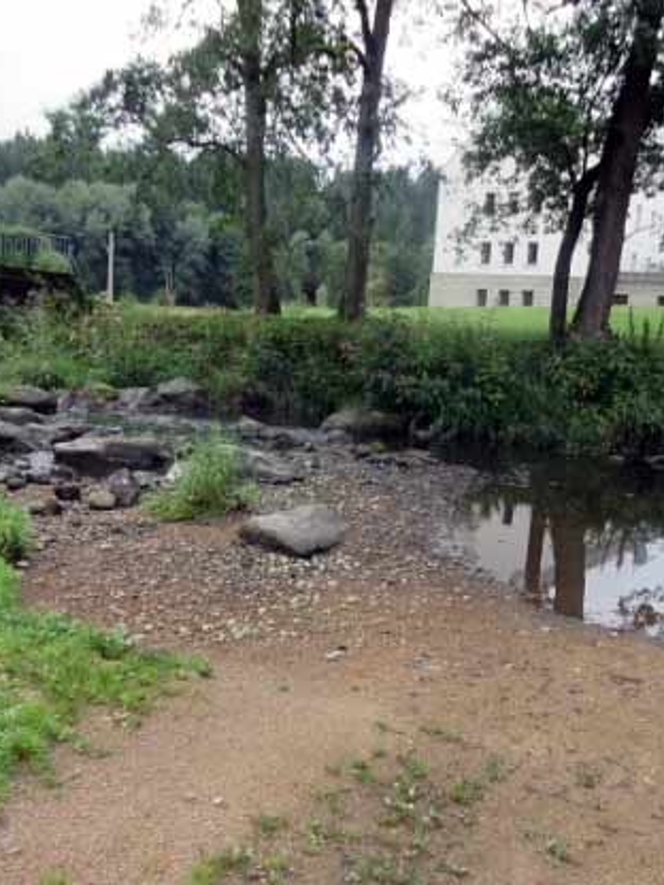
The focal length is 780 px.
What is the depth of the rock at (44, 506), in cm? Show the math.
Opposite edges: (27, 509), (64, 504)
Real span ~ 32.7 cm
Apparent span = sqrt((64 - 27)**2 + (509 - 504)**2) = 37 px
Depth = focal length * real span / apparent span = 780 * 32.7 / 37 = 689.4 cm
